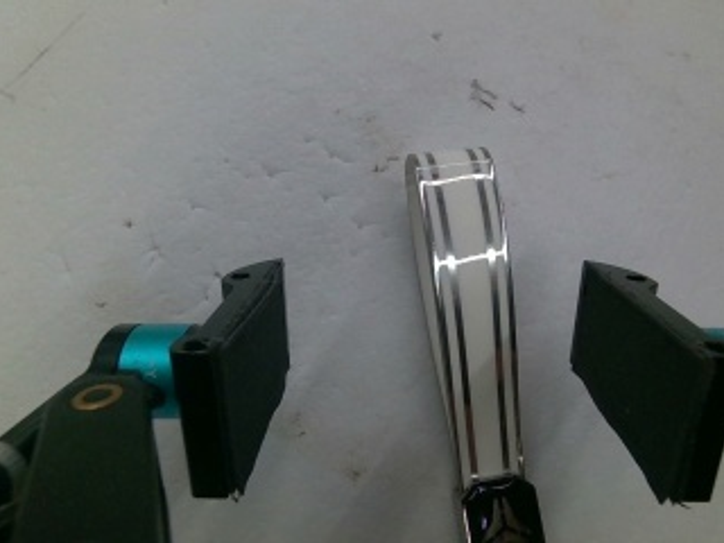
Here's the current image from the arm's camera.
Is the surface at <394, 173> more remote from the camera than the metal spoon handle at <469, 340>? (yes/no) yes
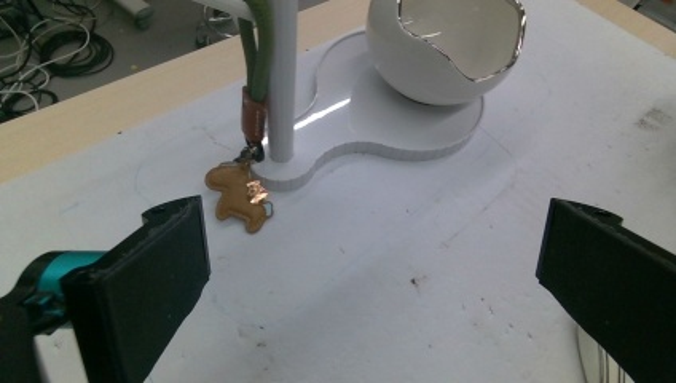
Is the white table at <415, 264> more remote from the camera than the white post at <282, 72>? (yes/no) yes
